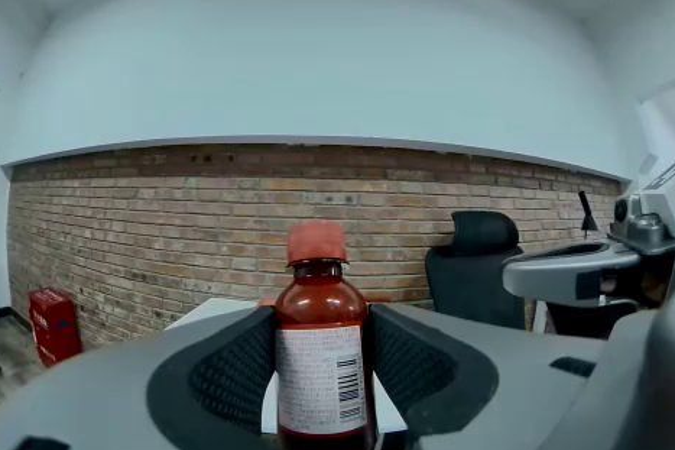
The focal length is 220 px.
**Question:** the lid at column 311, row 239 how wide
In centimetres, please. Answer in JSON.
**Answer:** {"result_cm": 1.7}

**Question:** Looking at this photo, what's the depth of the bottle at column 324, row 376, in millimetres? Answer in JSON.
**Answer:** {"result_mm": 75}

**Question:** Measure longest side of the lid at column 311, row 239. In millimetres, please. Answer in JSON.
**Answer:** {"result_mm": 25}

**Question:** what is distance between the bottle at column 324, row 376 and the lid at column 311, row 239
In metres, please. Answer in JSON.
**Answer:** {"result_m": 0.059}

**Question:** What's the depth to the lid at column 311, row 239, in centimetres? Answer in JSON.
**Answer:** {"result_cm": 9.7}

